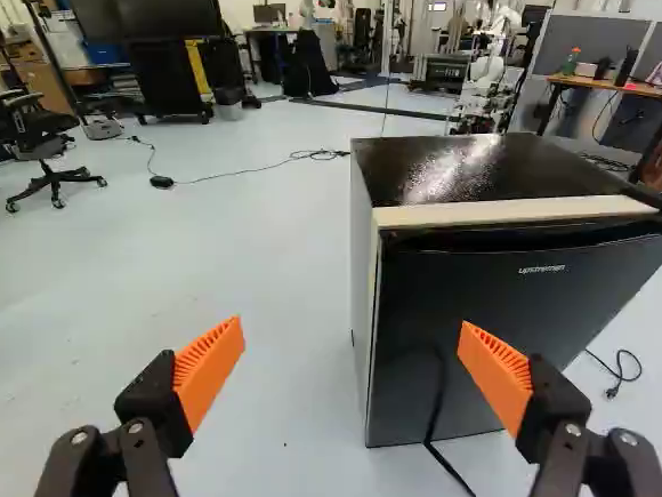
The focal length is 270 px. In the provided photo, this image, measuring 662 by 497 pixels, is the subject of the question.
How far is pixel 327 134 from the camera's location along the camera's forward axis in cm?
344.4

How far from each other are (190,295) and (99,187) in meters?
1.76

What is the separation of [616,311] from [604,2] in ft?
13.13

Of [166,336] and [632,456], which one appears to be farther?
[166,336]

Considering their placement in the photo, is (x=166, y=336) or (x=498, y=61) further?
(x=498, y=61)

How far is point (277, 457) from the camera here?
78.7cm

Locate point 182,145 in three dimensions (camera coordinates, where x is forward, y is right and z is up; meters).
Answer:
(3.207, -1.621, 1.112)

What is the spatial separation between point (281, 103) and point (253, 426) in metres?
5.22

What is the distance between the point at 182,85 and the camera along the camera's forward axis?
3.61m

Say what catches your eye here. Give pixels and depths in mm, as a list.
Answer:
- fridge (515, 325): 446 mm

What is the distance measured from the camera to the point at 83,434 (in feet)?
0.33

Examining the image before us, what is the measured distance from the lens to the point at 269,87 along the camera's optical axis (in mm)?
5571

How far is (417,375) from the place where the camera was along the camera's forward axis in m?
0.54

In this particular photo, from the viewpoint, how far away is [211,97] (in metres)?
4.13

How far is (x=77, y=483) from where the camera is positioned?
85 mm

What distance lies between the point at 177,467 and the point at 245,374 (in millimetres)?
316

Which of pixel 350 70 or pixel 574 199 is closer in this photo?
pixel 574 199

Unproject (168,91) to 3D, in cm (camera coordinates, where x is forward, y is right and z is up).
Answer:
(365.1, -199.7, 192.0)
